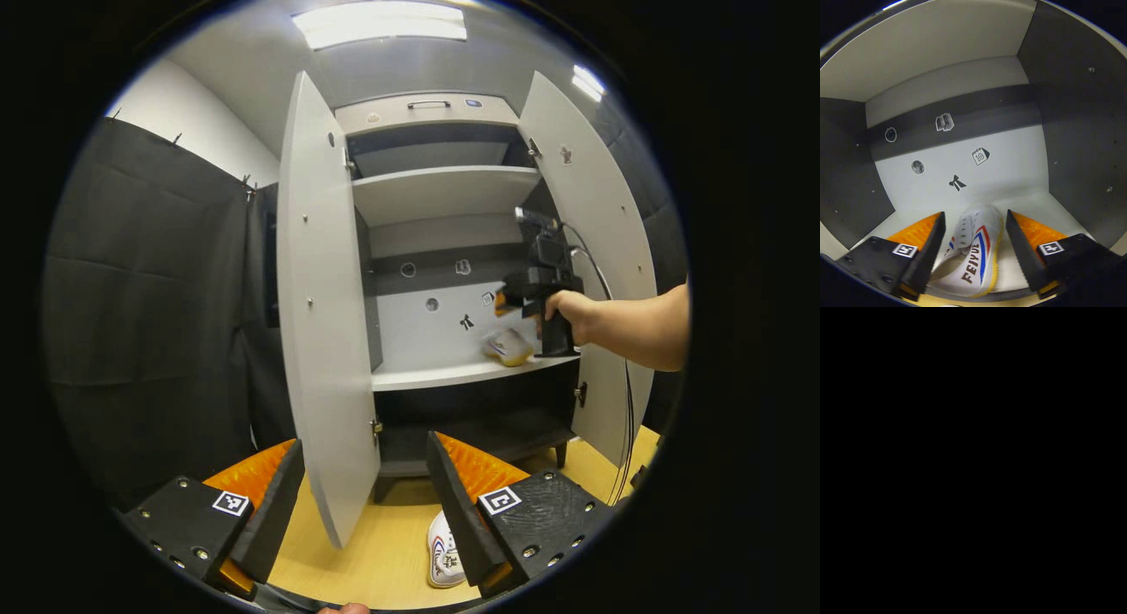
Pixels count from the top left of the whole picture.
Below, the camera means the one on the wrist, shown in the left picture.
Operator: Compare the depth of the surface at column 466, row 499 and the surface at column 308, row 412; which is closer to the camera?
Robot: It looks like the surface at column 466, row 499 is nearer.
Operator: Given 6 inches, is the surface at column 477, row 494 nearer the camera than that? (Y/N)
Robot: Y.
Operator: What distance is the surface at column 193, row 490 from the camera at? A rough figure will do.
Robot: 2 inches from the camera.
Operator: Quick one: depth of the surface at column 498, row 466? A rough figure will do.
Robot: Approximately 4 inches.
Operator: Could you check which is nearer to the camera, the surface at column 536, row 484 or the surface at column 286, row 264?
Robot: The nearer one is the surface at column 536, row 484.
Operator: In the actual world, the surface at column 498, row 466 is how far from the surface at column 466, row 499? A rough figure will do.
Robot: I'd say 1 inch.
